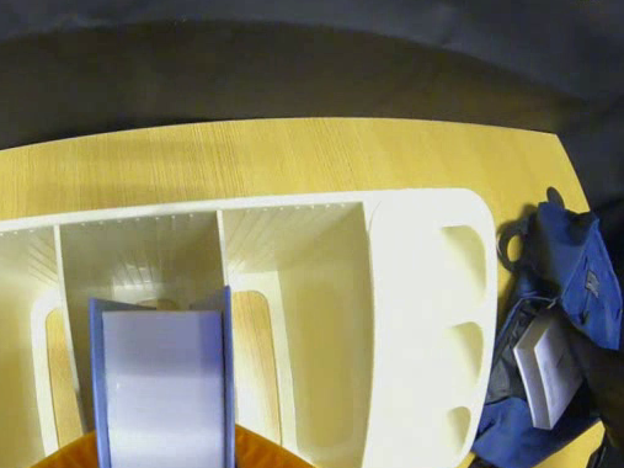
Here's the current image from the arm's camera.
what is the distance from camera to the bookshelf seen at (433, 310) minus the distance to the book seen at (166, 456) 5.6 inches.
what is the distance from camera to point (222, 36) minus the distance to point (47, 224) 4.3 inches.
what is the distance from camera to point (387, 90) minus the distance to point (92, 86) 4.5 inches.
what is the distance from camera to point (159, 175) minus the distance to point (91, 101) 2.7 inches.
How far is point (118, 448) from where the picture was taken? 3.2 inches.
